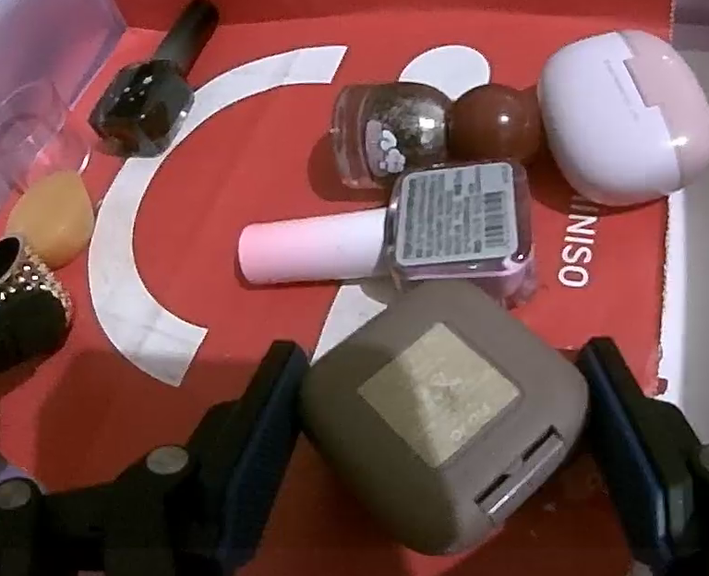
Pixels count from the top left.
Length of the straight line joining pixel (230, 284) and pixel (318, 316)? [millimetres] Return JSON.
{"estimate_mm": 31}
What is the distance between the camera and pixel (84, 245)? [millimetres] Return JSON.
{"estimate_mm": 191}
i need the depth for pixel (659, 104)
[millimetres] Return JSON.
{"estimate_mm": 121}
What depth does the camera see pixel (230, 284) at? [millimetres] Return JSON.
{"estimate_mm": 166}
Pixel (268, 15) is how far from the camera? [millimetres] Return JSON.
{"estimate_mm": 223}
